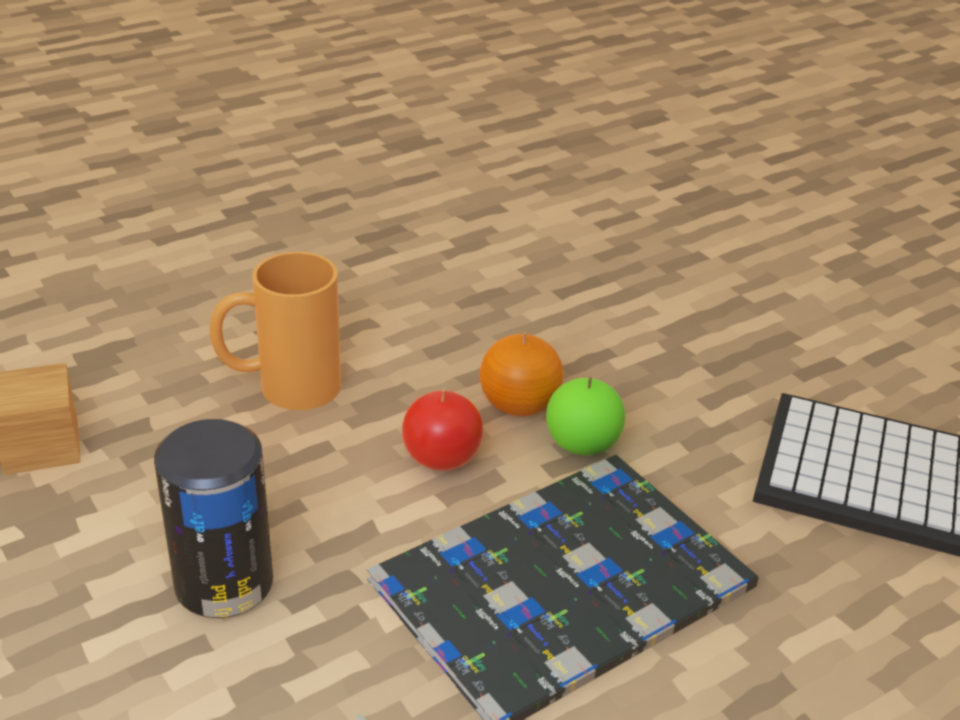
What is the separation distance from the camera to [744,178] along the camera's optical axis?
133.6cm

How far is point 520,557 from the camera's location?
845mm

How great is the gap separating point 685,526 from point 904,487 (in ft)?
0.575

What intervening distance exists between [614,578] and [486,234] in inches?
18.91

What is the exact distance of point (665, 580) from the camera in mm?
832

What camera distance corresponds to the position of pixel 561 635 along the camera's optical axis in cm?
79.0

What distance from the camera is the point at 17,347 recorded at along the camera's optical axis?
3.393 feet

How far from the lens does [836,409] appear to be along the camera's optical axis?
0.987m

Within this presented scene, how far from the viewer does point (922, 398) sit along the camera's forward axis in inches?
40.43

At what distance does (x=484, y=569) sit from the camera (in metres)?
0.834

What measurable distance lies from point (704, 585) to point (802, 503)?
11.8 cm

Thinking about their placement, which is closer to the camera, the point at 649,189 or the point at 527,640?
the point at 527,640

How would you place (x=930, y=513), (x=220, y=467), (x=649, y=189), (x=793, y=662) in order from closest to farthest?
1. (x=220, y=467)
2. (x=793, y=662)
3. (x=930, y=513)
4. (x=649, y=189)

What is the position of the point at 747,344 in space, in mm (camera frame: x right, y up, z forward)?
(237, 14, 1081)

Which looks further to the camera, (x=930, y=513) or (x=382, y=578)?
(x=930, y=513)

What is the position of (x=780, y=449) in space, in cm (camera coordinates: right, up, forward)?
(23.2, -6.9, 93.9)

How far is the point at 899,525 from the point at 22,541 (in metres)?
0.624

